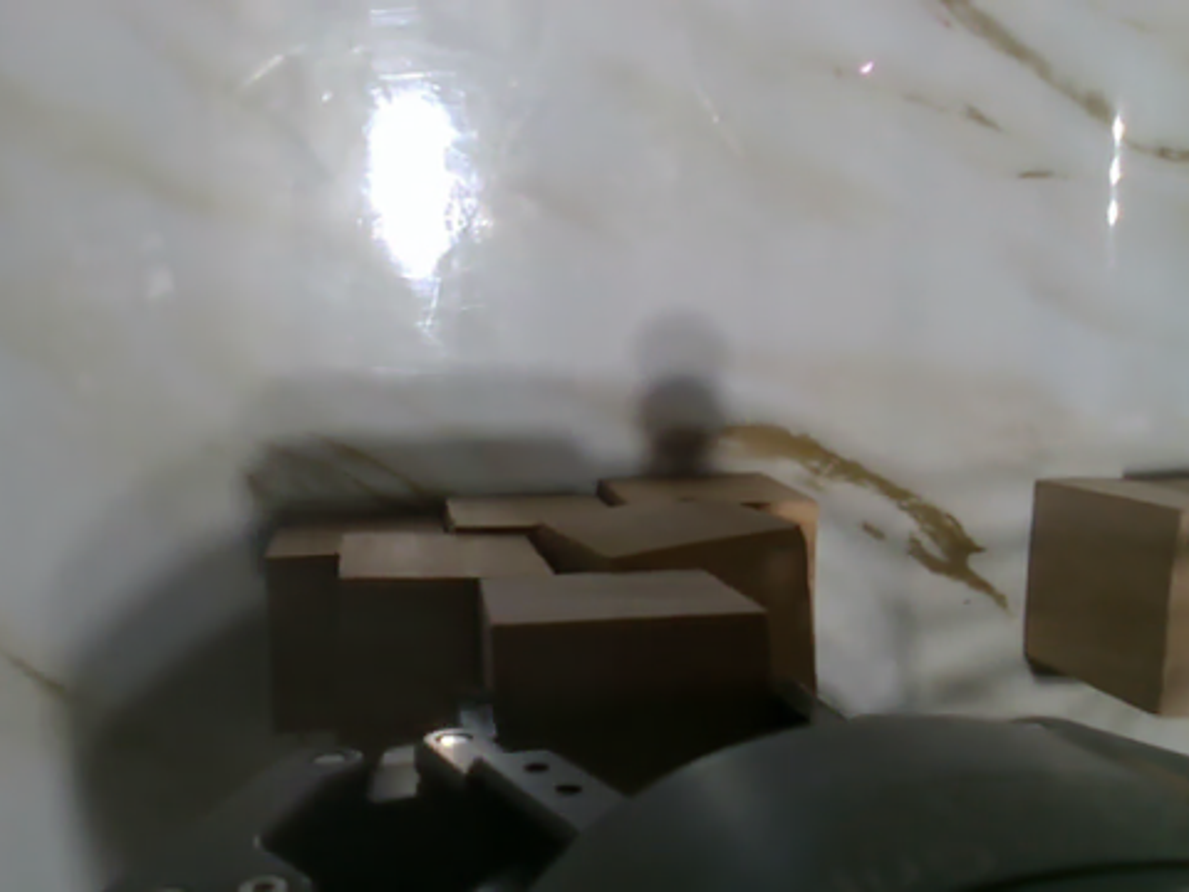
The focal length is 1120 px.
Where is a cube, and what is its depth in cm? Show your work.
Location: (1115, 593)
Edge pixels: (1115, 481), (1115, 695)
Span in the image = 695 − 481 = 214 px
Actual span ≈ 6.1 cm
Distance = focal length × actual span ÷ span in the image = 1120 × 6.1 ÷ 214 = 31.9 cm
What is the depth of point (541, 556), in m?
0.266
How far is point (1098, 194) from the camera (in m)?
0.346
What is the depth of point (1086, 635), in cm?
33.2
